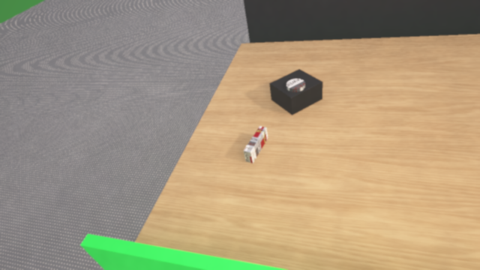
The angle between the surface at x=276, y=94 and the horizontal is 90 degrees.
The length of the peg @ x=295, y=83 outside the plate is 0.4 inches.
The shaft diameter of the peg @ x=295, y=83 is 1.9 inches.
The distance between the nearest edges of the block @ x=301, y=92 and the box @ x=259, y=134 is 4.2 inches.
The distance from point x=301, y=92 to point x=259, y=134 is 6.7 inches.
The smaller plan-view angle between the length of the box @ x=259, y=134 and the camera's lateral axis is 63 degrees.
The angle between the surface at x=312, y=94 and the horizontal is 90 degrees.
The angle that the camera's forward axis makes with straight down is 49 degrees.
